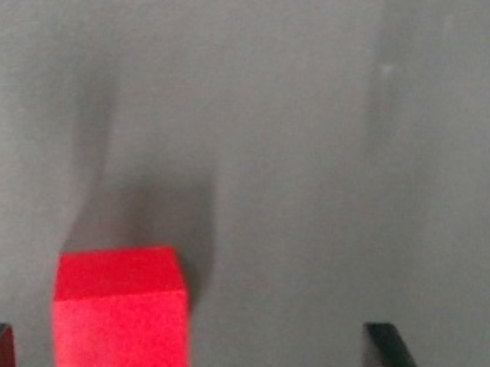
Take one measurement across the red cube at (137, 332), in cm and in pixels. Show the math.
Actual size ≈ 3.3 cm
Edges: (55, 338), (187, 329)
Size in pixels = √((187 - 55)² + (338 - 329)²) = 132 px
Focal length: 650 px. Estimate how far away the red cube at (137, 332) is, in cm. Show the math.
Depth = focal length × actual size / size in pixels = 650 × 3.3 / 132 = 16.2 cm
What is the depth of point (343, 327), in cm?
21.9
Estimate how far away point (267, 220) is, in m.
0.208
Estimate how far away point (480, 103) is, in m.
0.215
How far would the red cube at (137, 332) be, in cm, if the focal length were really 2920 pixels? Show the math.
Depth = focal length × actual size / size in pixels = 2920 × 3.3 / 132 = 73.0 cm
